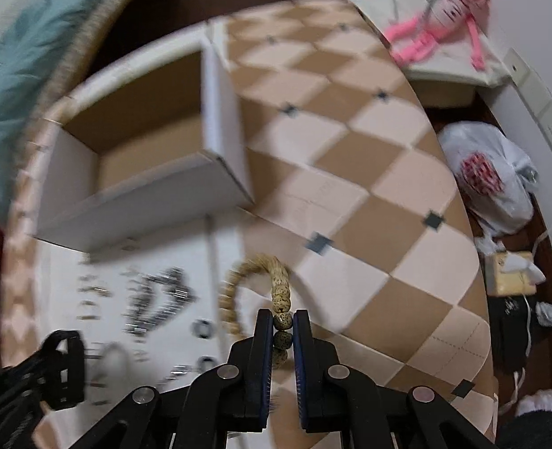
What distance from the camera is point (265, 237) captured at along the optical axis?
0.192 meters

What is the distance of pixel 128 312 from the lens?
0.639 ft

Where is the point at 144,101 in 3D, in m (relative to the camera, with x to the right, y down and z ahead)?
(-0.121, -0.116, 0.217)

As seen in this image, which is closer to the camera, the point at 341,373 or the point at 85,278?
the point at 341,373

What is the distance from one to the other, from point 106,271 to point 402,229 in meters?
0.244

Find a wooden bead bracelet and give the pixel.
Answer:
[279, 283]

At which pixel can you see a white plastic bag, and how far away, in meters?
(485, 180), 0.427 meters

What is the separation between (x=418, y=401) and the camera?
54mm

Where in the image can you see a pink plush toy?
(440,10)

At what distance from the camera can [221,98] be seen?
0.172 meters

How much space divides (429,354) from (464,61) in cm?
73.5

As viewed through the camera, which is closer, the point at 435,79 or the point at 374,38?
the point at 374,38

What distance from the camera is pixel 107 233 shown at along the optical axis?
0.197 m

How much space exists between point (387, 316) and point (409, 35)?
2.469ft

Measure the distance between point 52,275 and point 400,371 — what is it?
1.117ft

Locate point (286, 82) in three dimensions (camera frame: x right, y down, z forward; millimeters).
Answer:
(9, -133, 235)

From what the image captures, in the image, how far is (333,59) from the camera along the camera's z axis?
236 millimetres

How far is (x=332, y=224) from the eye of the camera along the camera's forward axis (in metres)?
0.185

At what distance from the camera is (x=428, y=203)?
175 millimetres

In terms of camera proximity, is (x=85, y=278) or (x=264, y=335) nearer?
(x=264, y=335)
